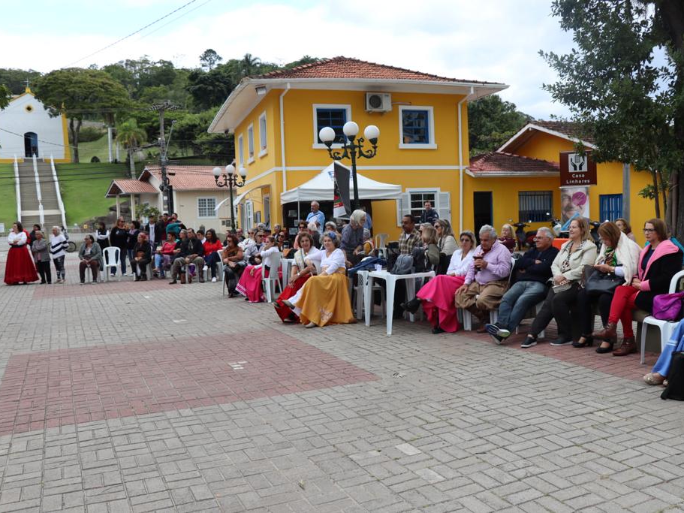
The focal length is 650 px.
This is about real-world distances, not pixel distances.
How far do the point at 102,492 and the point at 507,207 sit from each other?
71.5 ft

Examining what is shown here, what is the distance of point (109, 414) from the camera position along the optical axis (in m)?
5.63

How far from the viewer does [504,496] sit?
12.1 feet

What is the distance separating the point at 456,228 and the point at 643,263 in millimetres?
16500

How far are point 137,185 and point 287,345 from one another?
44.3 metres

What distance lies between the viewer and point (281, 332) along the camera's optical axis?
9491 mm

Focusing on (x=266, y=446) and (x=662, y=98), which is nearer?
(x=266, y=446)

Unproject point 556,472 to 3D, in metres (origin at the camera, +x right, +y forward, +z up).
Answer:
(1.34, 4.02, -1.34)

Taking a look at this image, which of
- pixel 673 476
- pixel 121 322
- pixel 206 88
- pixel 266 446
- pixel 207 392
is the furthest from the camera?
pixel 206 88

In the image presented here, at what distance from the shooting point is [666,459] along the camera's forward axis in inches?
162

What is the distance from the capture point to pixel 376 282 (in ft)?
34.9

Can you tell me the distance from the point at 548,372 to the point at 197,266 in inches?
512

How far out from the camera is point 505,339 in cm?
786

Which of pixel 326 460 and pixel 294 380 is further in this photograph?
pixel 294 380

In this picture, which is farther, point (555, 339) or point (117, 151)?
point (117, 151)

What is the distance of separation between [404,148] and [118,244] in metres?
9.91

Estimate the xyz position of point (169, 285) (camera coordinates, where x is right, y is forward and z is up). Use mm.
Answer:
(-4598, 17468, -779)

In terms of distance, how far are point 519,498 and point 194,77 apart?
72.1m

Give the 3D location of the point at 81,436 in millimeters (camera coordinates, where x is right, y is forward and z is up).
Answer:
(-2003, 5058, -1386)

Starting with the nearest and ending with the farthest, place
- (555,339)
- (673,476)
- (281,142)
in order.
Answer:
(673,476) < (555,339) < (281,142)

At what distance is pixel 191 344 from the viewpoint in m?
8.77

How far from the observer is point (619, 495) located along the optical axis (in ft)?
12.0

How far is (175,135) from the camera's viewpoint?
219 ft
